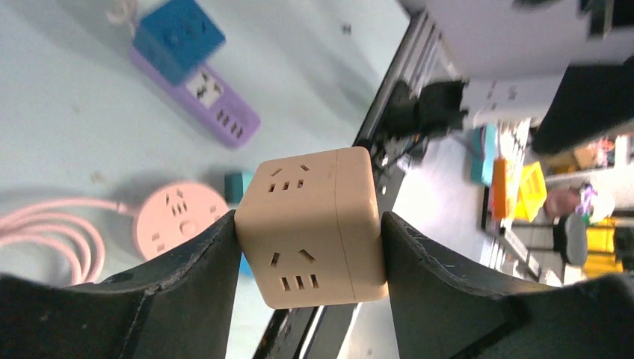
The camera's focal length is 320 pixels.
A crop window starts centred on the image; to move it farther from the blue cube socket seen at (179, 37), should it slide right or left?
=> right
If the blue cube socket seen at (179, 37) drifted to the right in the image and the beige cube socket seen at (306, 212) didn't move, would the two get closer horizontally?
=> yes
